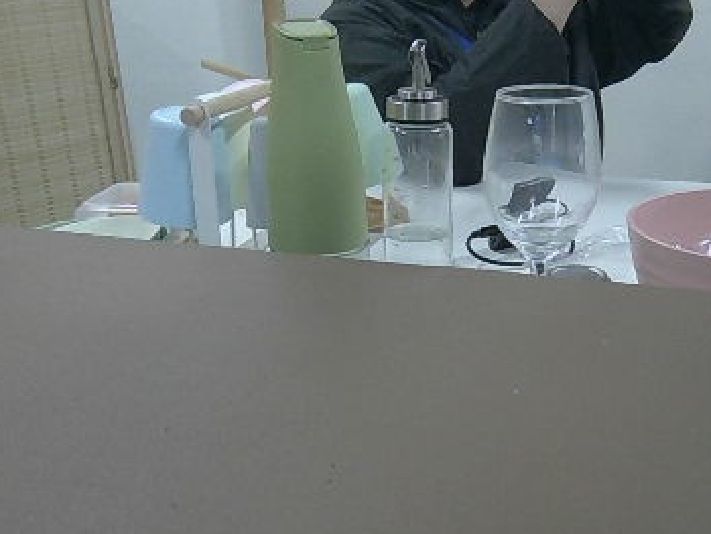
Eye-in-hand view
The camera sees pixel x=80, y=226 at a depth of 87.6cm.
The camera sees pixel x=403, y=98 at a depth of 78.7cm.
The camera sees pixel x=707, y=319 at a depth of 47.4cm.
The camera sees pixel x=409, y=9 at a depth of 133.4cm.
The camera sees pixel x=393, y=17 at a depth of 131.8cm.
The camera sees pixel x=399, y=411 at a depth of 39.8cm.
